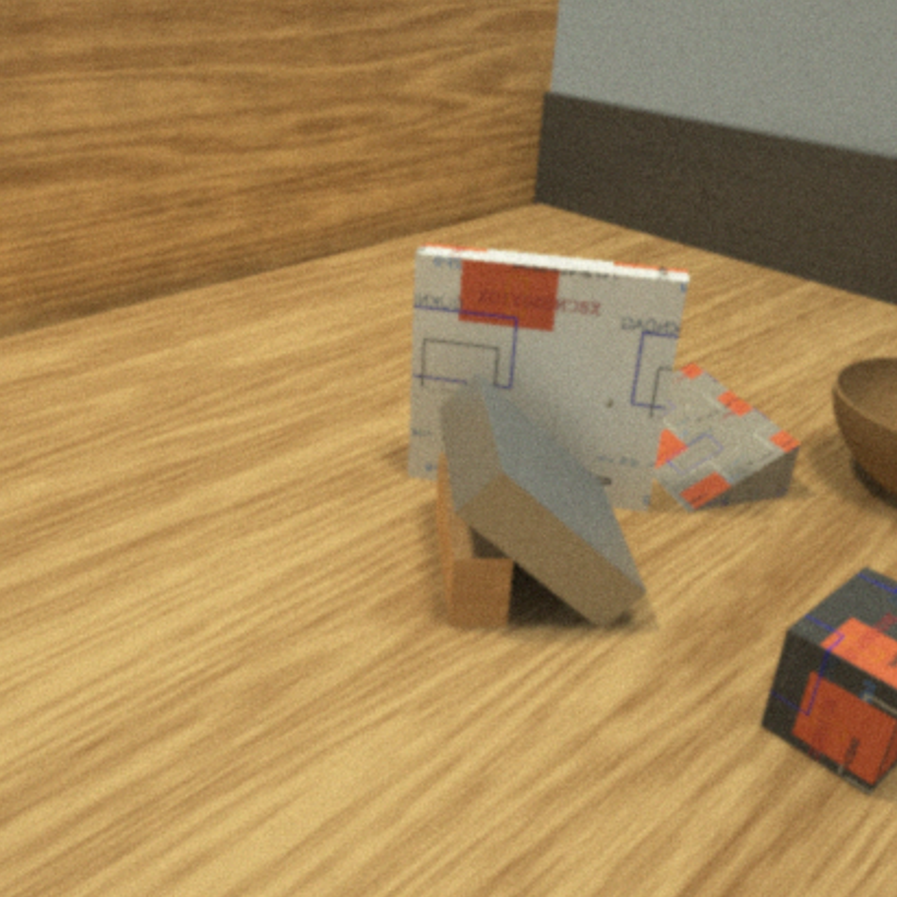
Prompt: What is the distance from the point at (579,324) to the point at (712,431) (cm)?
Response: Approx. 17.2 cm

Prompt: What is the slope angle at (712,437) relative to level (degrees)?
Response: Approx. 29 degrees

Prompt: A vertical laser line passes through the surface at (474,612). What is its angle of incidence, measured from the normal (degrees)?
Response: Approx. 90 degrees

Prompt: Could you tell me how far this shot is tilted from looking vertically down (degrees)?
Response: Approx. 60 degrees

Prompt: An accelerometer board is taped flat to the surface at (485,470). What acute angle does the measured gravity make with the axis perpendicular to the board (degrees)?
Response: Approx. 48 degrees

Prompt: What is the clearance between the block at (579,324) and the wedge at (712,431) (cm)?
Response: Approx. 1.8 cm

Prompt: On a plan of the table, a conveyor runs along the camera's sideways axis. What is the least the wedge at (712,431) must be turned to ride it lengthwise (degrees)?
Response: Approx. 71 degrees

